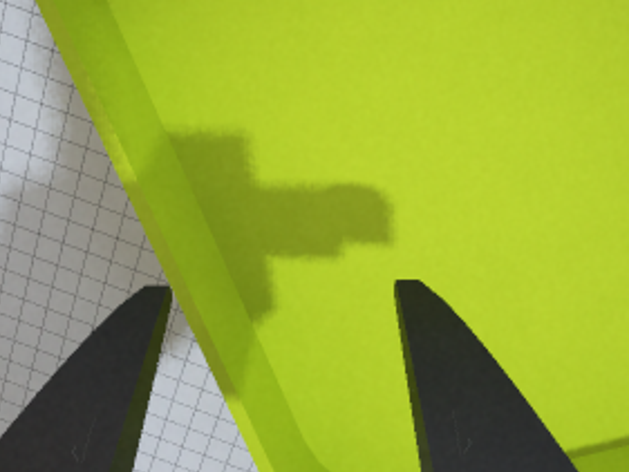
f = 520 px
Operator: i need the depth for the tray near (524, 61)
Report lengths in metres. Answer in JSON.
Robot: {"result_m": 0.170}
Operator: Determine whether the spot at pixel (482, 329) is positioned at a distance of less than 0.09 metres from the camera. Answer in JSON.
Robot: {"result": false}
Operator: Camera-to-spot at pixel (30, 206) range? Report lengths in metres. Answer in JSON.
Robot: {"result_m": 0.209}
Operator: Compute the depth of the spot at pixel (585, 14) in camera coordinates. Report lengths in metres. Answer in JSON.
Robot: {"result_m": 0.163}
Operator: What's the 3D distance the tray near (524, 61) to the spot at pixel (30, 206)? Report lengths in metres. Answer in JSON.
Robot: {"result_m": 0.194}
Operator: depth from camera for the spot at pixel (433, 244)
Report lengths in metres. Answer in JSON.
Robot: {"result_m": 0.195}
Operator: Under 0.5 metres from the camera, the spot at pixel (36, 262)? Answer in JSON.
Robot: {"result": true}
